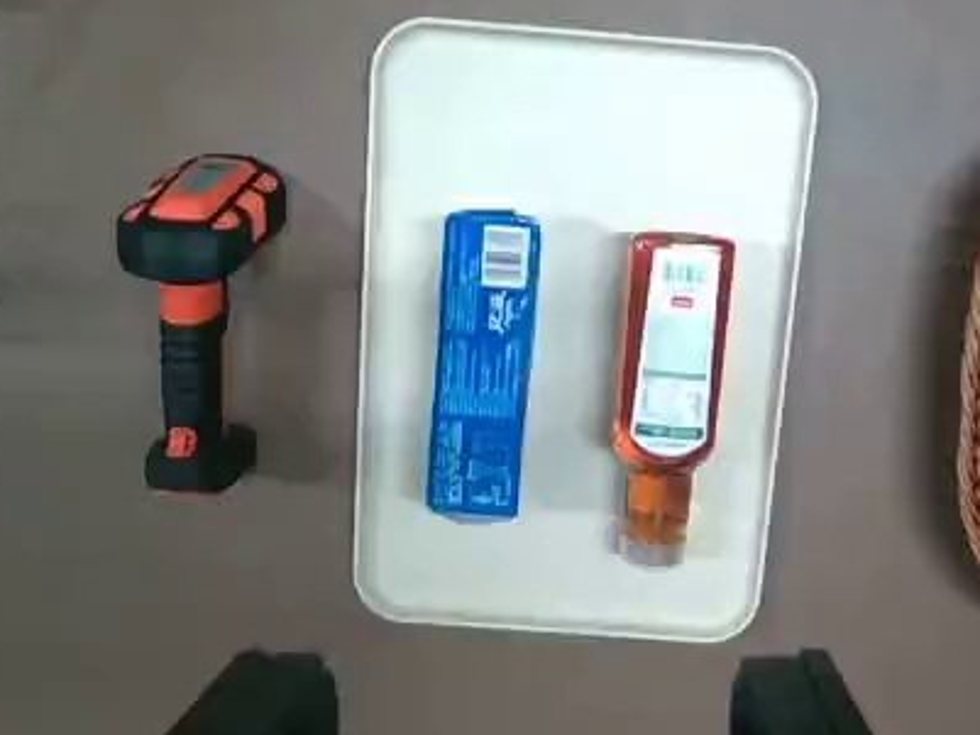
estimated depth of the barcode scanner @ (206,216) (cm): 50
the white tray @ (607,137) camera distance (cm): 57
the white tray @ (607,137) breadth (cm): 27
the white tray @ (607,137) overall length (cm): 38
